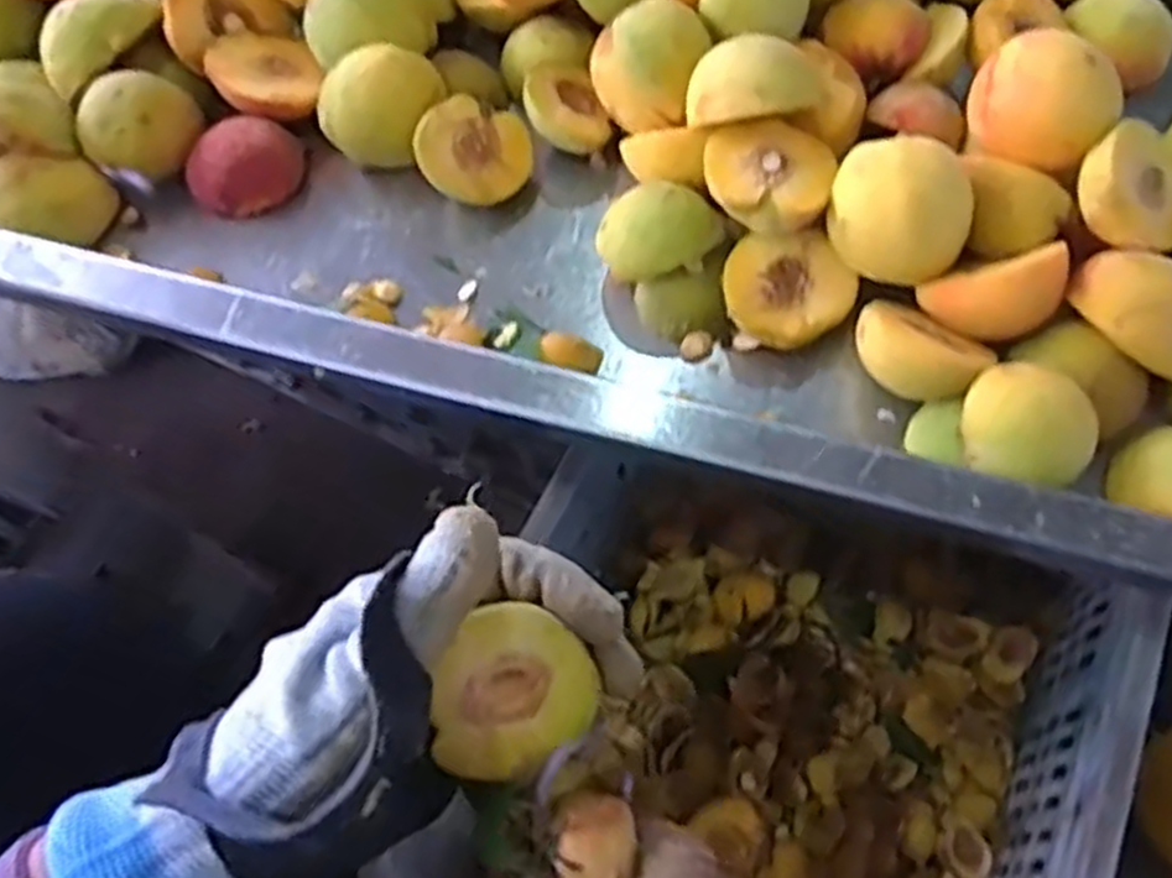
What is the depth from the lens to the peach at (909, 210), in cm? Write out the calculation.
Opposite edges: (903, 134), (902, 286)
Real size across the view ≈ 7.2 cm
Size in the image = √((903 - 902)² + (286 - 134)²) = 152 px
Focal length ≈ 960 px
Distance = focal length × real size / size in the image = 960 × 7.2 / 152 = 45.5 cm
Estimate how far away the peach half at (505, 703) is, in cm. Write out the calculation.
Opposite edges: (515, 601), (515, 782)
Real size across the view ≈ 6.0 cm
Size in the image = 782 - 601 = 181 px
Distance = focal length × real size / size in the image = 960 × 6.0 / 181 = 31.8 cm
